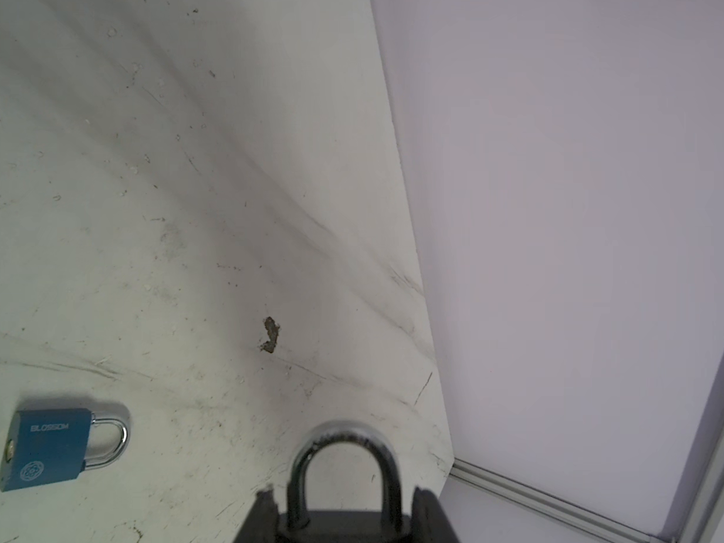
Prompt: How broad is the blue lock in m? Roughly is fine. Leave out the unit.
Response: 0.04

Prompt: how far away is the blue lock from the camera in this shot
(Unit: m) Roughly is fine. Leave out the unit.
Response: 0.21

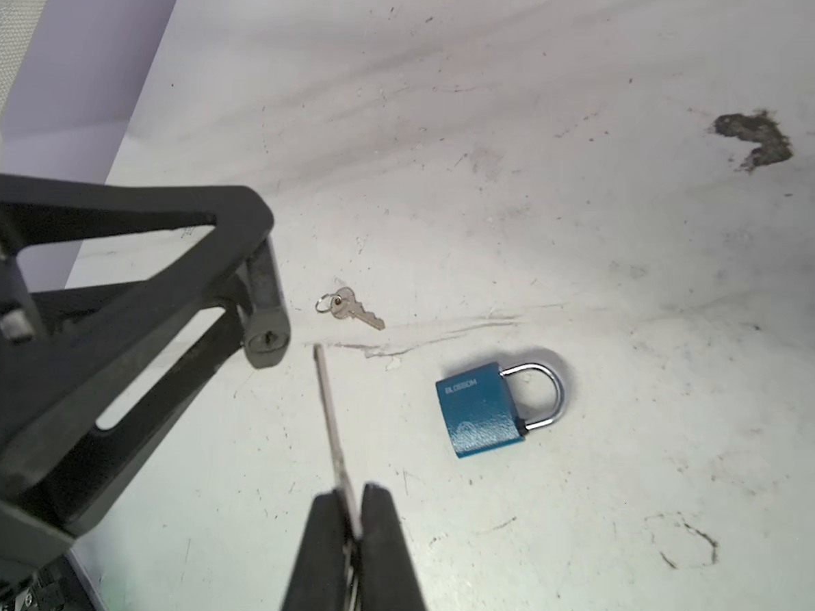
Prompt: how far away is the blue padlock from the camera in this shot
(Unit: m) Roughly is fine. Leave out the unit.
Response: 0.23

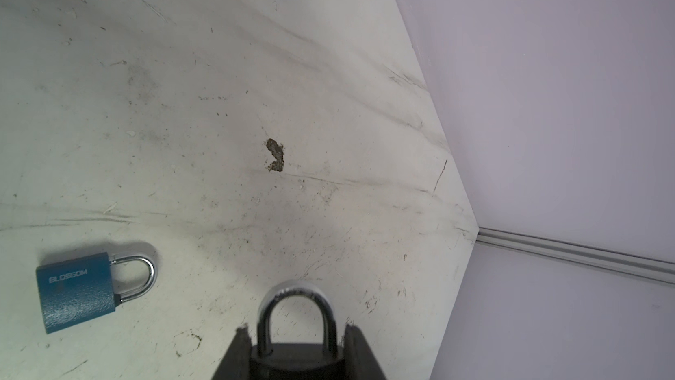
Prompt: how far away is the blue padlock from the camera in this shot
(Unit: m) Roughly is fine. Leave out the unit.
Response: 0.17

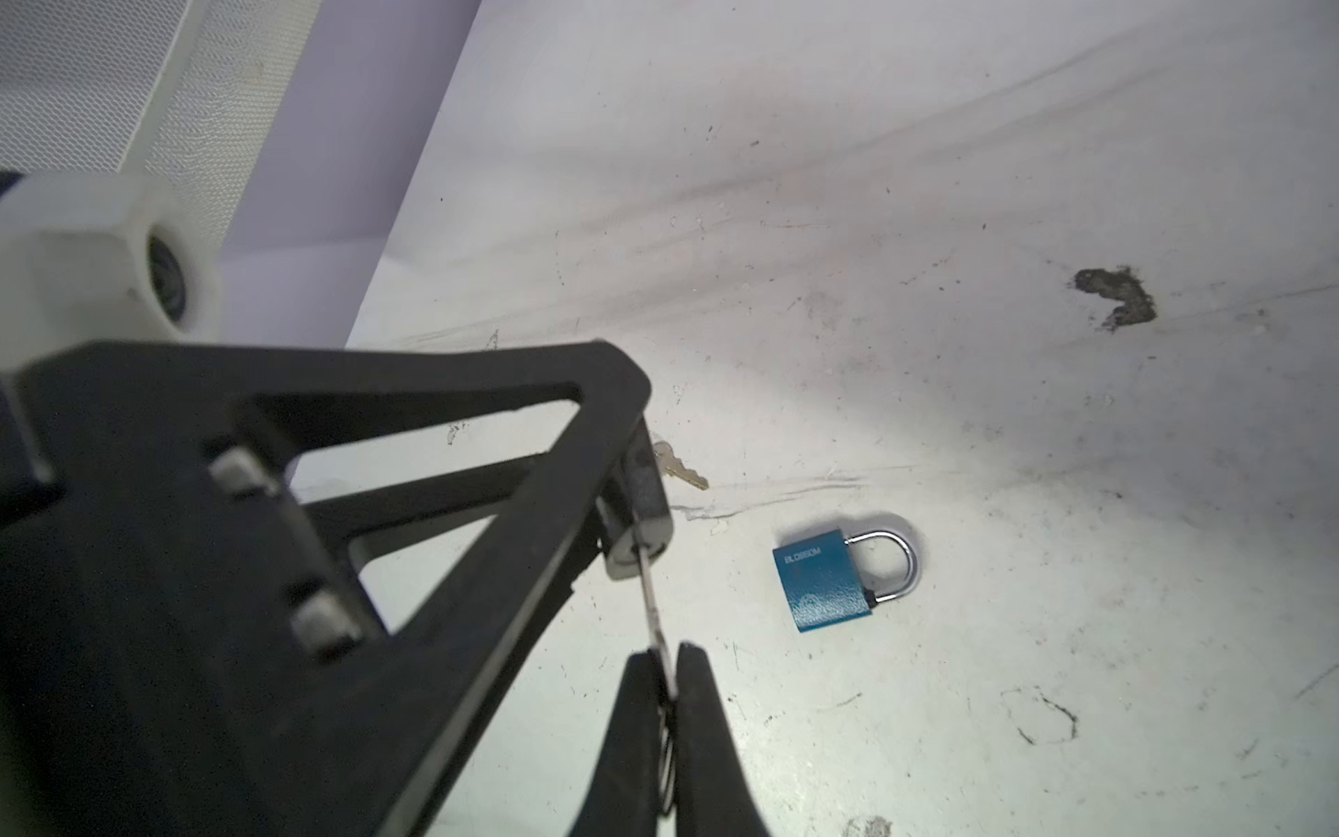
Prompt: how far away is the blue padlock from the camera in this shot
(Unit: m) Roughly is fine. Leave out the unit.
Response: 0.22

